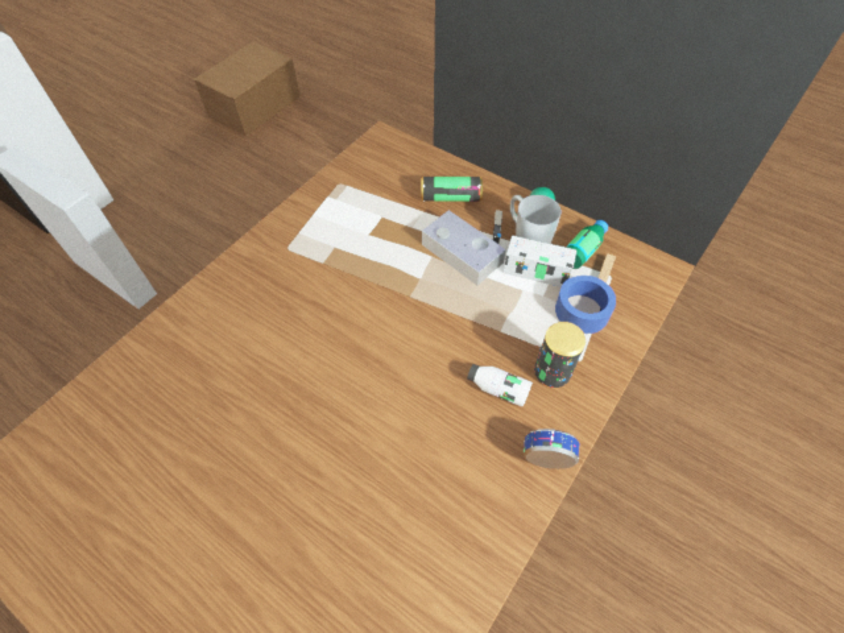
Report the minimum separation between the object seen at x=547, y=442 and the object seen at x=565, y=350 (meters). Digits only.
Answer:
0.11
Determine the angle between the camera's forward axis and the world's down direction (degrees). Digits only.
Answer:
34
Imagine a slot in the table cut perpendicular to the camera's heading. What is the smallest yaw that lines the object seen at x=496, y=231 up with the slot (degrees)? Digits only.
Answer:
82
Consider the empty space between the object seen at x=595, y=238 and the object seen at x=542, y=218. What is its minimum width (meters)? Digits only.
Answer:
0.03
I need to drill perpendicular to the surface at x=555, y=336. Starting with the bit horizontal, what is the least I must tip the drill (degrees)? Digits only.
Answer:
88
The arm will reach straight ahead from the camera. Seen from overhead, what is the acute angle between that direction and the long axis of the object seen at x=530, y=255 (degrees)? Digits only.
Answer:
72
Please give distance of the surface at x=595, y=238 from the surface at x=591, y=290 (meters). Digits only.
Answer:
0.12
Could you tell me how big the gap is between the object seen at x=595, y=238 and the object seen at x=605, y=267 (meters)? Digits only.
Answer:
0.02
